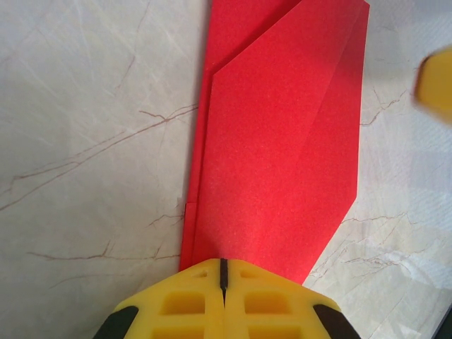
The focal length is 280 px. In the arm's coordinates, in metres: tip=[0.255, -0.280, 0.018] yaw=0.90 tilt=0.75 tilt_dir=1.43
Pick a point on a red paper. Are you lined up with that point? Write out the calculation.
Red paper: pixel (272, 191)
Going straight down, the gripper lands at: (217, 271)
Error right in the image: about 0.023 m
Error up in the image: about 0.026 m
Image right, in the arm's axes = (cos(yaw), sin(yaw)) = (cos(0.90), sin(0.90)) = (0.622, 0.783)
Image up, in the arm's axes = (-sin(yaw), cos(yaw)) = (-0.783, 0.622)
Move = error right * image right + error up * image up = 0.023 * (0.622, 0.783) + 0.026 * (-0.783, 0.622) = (-0.006, 0.034) m
Target = tip + move = (0.255, -0.280) + (-0.006, 0.034) = (0.249, -0.246) m
Length of the move = sqrt((-0.006)^2 + 0.034^2) = 0.035 m
Lined up (within 0.02 m)? 0.035 >= 0.02, so no
